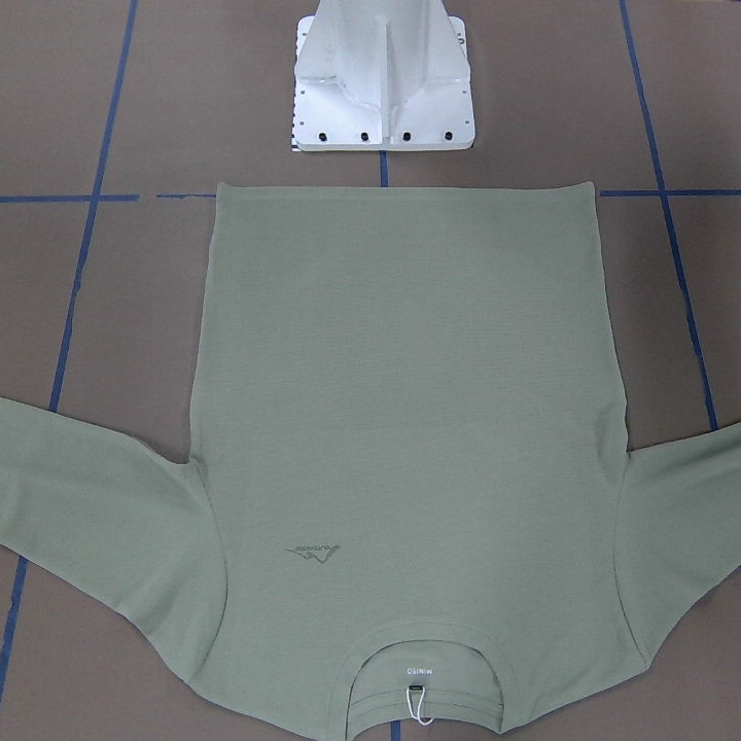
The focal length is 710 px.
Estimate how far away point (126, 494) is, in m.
0.81
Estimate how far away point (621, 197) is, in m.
1.02
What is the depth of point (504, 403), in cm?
85.8
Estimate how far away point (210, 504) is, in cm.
80.0
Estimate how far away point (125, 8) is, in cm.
112.7
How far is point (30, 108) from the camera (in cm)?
103.4
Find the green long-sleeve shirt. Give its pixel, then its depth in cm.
(415, 499), 80.4 cm
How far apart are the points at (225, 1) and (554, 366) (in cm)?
79.5
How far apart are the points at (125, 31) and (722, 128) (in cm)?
93.6
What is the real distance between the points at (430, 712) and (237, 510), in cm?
30.0
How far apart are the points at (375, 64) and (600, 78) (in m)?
0.38
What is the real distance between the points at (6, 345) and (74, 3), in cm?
60.5
